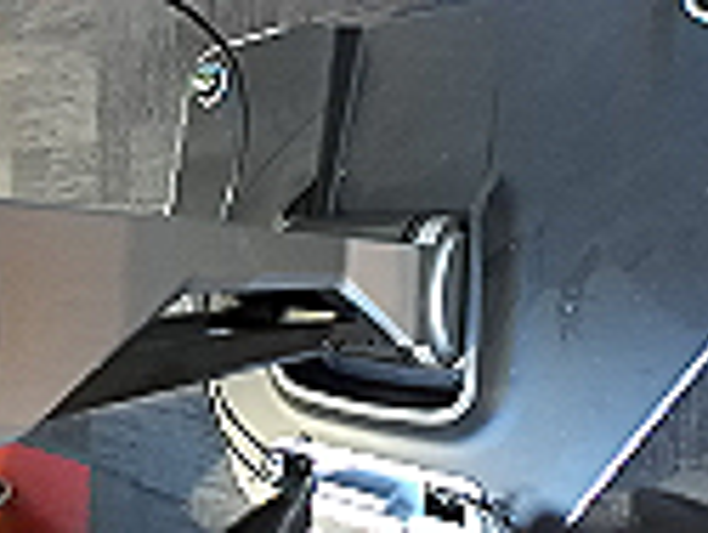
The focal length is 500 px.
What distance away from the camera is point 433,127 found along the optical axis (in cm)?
51.1

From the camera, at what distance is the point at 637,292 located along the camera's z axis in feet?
1.207

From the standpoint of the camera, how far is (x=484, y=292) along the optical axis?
428 mm

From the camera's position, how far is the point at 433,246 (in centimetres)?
37.0

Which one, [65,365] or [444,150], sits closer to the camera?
[65,365]

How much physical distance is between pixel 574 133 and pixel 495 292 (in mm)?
151

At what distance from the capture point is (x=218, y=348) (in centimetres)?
23.4

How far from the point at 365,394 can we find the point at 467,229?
187mm

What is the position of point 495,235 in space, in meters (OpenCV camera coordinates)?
(0.126, -0.028, 0.430)

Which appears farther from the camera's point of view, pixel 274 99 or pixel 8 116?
pixel 8 116

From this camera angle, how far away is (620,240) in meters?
0.379

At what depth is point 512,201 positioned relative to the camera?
1.403 feet

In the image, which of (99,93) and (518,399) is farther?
(99,93)

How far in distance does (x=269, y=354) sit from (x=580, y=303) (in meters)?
0.261

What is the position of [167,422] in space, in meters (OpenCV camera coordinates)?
(-0.392, 0.329, 1.069)

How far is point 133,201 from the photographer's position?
111.3 centimetres

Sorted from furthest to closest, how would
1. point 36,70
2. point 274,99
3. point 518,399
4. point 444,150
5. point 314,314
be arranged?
point 36,70, point 274,99, point 444,150, point 518,399, point 314,314

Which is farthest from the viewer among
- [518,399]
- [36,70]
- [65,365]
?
[36,70]

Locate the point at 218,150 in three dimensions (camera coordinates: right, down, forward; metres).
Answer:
(-0.166, -0.143, 0.623)

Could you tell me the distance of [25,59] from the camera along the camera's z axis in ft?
4.336

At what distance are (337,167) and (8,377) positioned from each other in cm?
43.6

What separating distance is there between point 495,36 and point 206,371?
17.63 inches

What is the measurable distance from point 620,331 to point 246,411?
38.5cm
